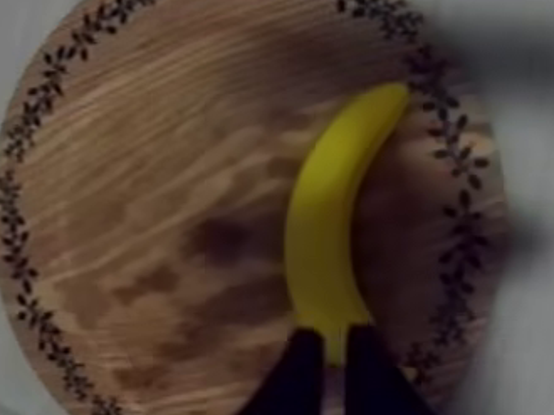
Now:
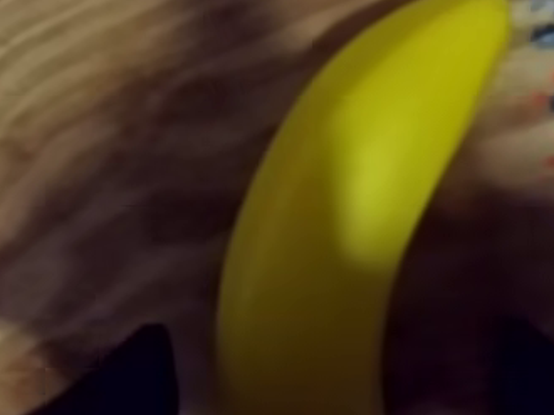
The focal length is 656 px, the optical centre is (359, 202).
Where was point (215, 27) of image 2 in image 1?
[307, 95]
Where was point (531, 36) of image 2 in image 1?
[421, 106]
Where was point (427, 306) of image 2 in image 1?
[375, 214]
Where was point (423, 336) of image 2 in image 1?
[372, 229]
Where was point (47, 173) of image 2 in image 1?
[229, 143]
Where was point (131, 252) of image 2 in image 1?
[258, 180]
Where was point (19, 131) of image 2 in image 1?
[221, 125]
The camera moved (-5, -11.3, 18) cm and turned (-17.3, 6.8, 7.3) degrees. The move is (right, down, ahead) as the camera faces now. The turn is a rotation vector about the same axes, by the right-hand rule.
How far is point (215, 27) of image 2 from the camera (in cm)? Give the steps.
Same point in image 1: (307, 95)
Lens distortion: too large to triangulate
Depth by eye ≈ 12.1 cm
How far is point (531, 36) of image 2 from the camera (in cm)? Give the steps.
Same point in image 1: (421, 106)
Lens distortion: too large to triangulate
Depth by eye ≈ 11.7 cm
